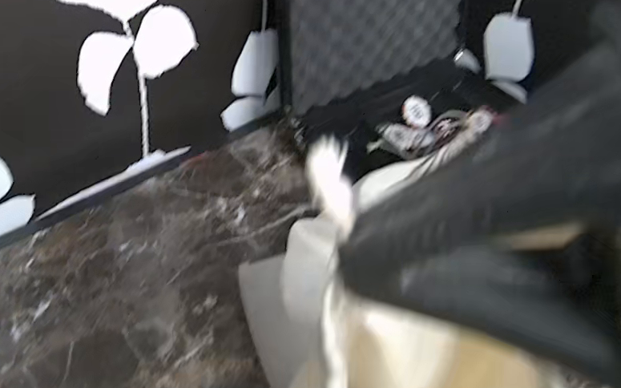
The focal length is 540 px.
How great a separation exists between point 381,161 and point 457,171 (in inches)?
20.82

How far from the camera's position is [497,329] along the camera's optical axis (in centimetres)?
13.8

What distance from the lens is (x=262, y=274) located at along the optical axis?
0.47 metres

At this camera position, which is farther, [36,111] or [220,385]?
[36,111]

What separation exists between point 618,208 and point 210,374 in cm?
42.0

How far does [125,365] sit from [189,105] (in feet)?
0.99

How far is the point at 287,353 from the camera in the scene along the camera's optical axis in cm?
42.1

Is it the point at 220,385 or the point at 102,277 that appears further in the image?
the point at 102,277

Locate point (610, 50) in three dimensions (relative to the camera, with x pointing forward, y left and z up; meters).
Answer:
(0.130, -0.067, 0.031)

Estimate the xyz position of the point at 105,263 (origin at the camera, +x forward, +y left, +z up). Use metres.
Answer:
(0.535, 0.211, -0.065)

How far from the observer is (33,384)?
0.45 m

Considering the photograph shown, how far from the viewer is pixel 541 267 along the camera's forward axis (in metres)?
0.15

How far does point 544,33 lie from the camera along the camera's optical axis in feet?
2.44

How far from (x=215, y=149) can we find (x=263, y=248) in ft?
0.57

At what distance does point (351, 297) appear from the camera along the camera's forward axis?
146 millimetres

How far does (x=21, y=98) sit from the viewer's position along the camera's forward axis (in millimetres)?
490

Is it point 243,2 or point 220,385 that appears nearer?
point 220,385

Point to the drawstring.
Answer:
[333, 376]
